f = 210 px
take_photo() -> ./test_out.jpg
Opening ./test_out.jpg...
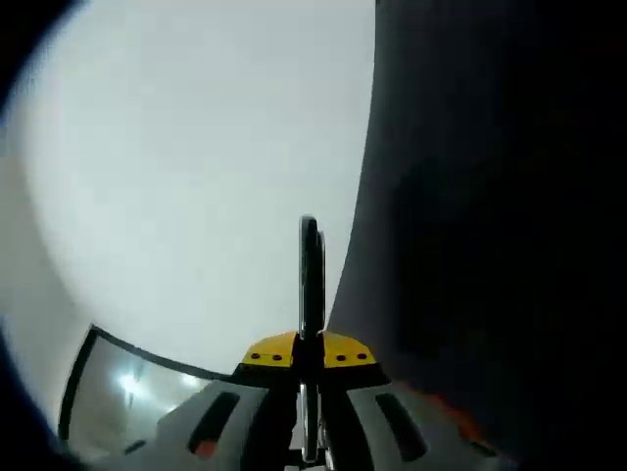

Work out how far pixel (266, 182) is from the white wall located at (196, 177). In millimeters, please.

149

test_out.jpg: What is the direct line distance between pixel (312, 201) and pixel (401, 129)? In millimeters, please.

234

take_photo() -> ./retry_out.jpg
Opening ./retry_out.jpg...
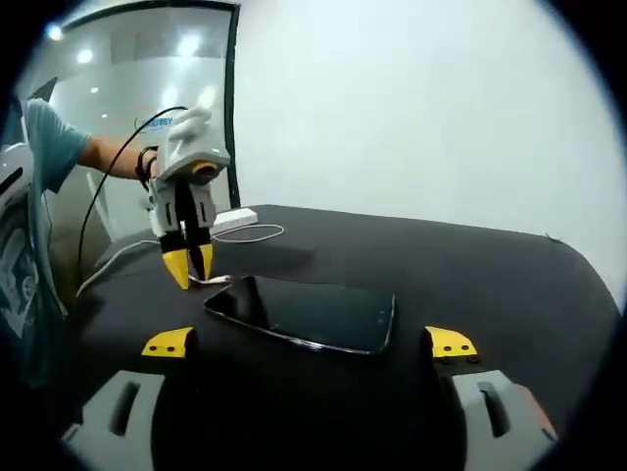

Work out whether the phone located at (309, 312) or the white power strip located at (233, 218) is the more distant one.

white power strip

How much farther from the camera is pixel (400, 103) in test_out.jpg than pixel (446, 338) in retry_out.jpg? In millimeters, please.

115

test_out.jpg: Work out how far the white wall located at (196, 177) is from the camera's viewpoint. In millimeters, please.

359

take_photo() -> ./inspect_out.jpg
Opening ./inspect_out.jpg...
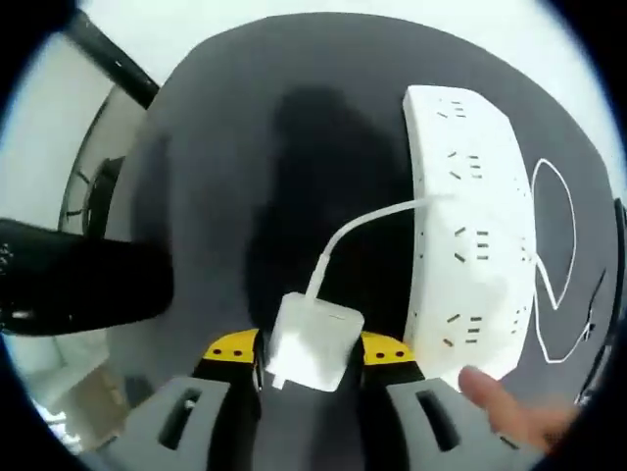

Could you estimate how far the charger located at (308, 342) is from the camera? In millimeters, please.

92

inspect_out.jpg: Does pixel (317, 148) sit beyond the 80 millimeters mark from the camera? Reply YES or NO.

YES.

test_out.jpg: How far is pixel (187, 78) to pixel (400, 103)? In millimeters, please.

369

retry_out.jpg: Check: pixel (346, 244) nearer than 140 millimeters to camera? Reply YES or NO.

NO.

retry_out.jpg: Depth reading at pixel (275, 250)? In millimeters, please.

315

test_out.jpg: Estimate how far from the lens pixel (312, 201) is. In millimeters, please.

407

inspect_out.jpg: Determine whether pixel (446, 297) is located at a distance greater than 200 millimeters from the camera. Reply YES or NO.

NO.

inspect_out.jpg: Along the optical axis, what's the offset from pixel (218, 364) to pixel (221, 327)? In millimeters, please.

60

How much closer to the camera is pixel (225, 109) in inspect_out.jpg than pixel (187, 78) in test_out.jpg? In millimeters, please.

92

